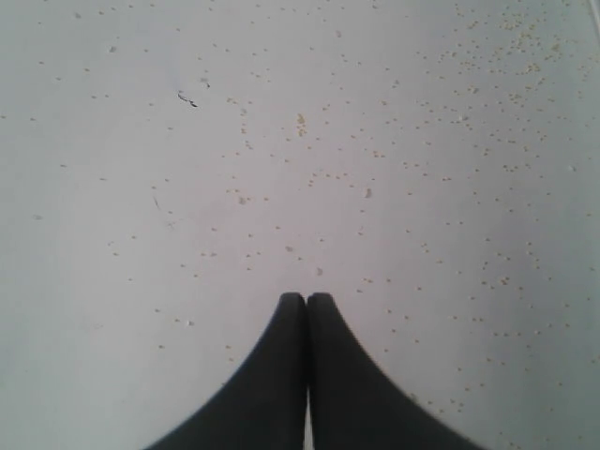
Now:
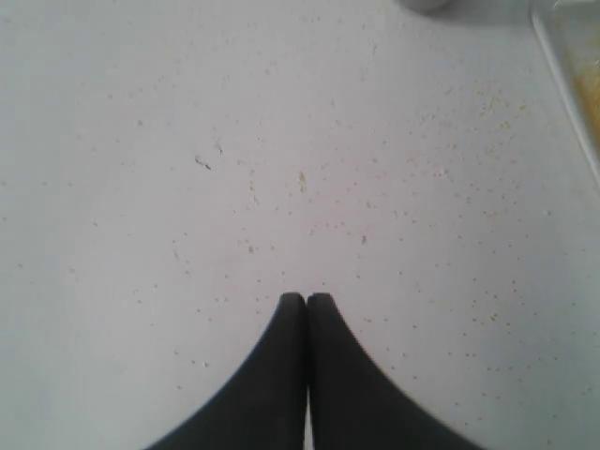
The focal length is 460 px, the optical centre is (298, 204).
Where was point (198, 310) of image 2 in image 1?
[182, 266]
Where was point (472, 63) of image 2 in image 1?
out of view
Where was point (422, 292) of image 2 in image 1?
[429, 253]
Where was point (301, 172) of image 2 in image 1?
[300, 115]
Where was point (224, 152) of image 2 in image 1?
[212, 87]
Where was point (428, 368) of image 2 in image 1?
[432, 334]
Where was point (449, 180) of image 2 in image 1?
[467, 128]
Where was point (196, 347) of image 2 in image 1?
[179, 306]
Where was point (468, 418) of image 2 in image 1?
[471, 387]
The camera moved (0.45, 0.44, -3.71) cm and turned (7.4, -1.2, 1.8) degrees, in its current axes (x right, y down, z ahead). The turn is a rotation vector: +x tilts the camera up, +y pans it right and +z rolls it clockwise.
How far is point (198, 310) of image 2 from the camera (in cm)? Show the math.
Match in image 1: (182, 266)
Lens distortion: small
Corrected for the turn = (182, 266) rotated by (-7.4, 1.2, -1.8) degrees = (192, 331)
Shift in y = 331 - 310 = 21 px
Pixels from centre = 331 - 204 = 127 px
Depth = (focal length · move down - pixels from centre · move ahead) / shift = (460 · 0.44 - 127 · (-3.71)) / 21 = (202.4 - (-471.17)) / 21 = 673.57 / 21 = 32.1 cm
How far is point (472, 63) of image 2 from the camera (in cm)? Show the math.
Match in image 1: out of view, so can't triangulate
Estimated depth ≈ 37.9 cm
